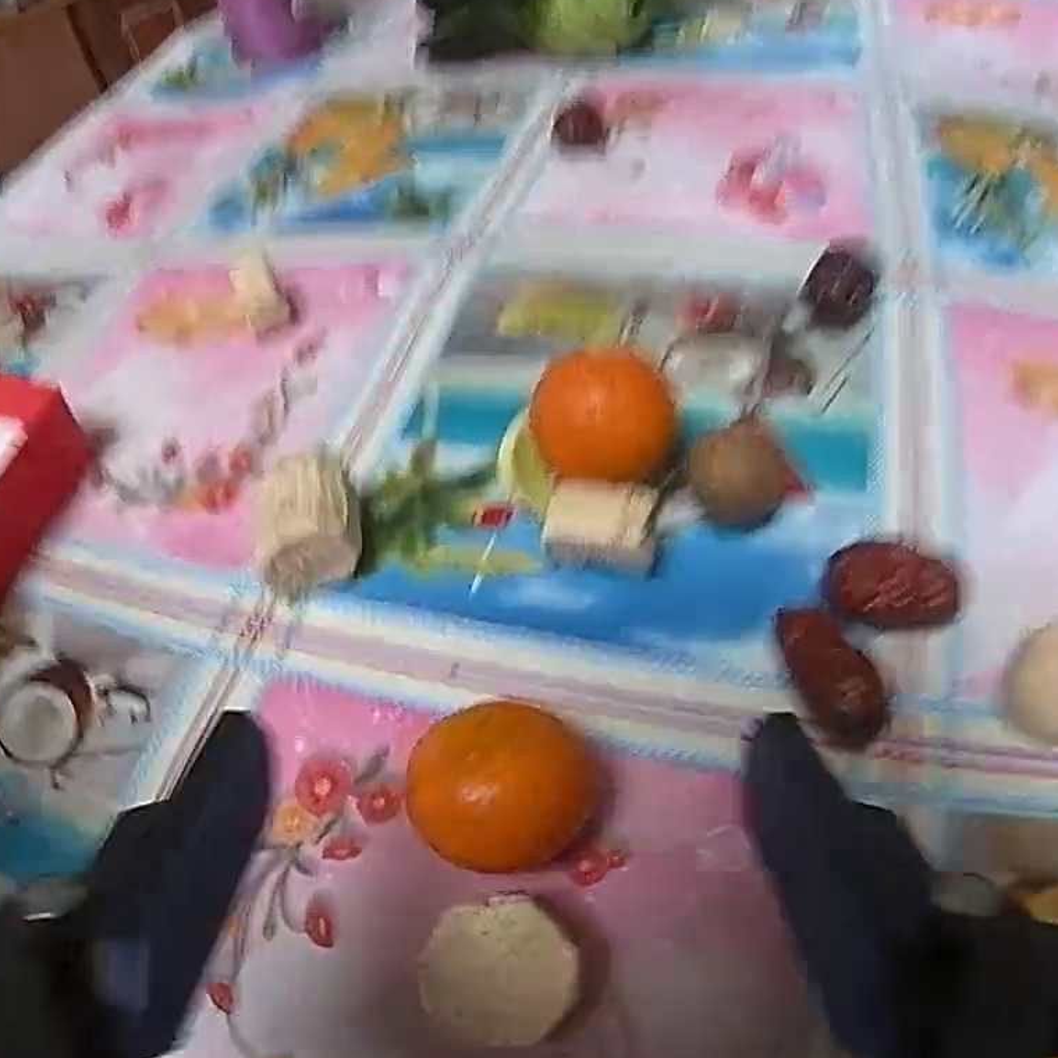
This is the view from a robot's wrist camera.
[request] How far from the camera would you say the brown round fruit near (735,471) is?
a: 17.9 centimetres
b: 37.5 centimetres
c: 8.5 centimetres
[reply] a
[request] How wide does the brown round fruit near (735,471) measure?
a: 4.9 centimetres
b: 2.3 centimetres
[reply] b
